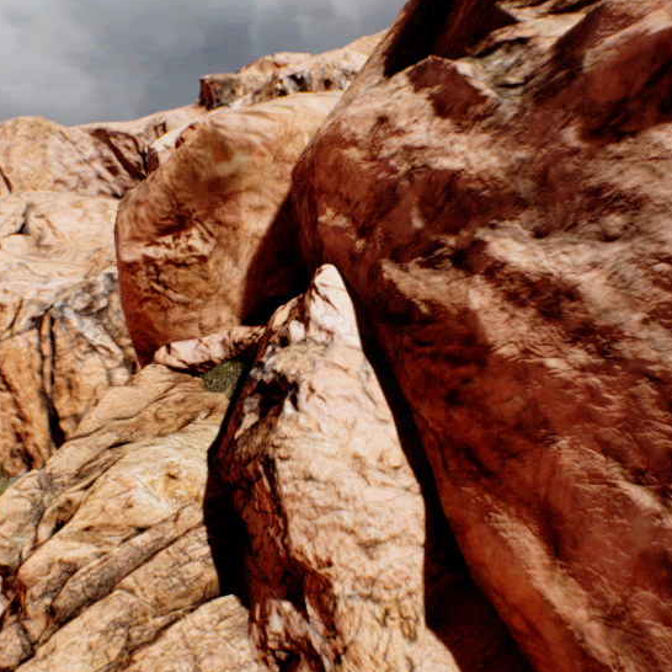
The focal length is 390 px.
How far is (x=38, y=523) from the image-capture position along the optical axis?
12.1ft

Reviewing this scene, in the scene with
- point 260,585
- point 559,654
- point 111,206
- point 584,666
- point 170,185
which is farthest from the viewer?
point 111,206

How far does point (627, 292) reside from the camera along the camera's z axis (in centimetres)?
208

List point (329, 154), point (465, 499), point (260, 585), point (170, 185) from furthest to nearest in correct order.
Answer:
point (170, 185) → point (329, 154) → point (260, 585) → point (465, 499)

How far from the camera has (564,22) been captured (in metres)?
3.05

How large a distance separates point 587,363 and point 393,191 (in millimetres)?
2067

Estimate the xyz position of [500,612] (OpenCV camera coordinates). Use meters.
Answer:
(1.04, 1.75, 2.51)

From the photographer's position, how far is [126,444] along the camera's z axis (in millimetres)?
4376

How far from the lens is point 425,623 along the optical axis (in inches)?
104

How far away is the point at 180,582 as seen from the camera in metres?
3.33

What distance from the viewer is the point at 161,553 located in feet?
11.2

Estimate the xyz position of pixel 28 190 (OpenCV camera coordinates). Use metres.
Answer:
(-58.50, -27.72, 73.60)

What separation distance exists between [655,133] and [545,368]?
1448 mm

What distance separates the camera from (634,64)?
2.30 m

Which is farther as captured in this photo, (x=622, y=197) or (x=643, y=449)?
(x=622, y=197)

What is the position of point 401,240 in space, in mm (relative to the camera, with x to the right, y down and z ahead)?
(542, -793, 3301)

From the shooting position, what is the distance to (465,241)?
291 centimetres

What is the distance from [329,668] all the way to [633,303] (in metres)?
2.95

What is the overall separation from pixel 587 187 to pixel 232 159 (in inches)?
150

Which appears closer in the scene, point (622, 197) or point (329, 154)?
point (622, 197)

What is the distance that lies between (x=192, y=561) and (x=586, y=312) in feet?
11.7

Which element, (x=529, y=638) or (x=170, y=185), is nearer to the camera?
(x=529, y=638)

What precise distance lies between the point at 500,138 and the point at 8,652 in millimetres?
5817
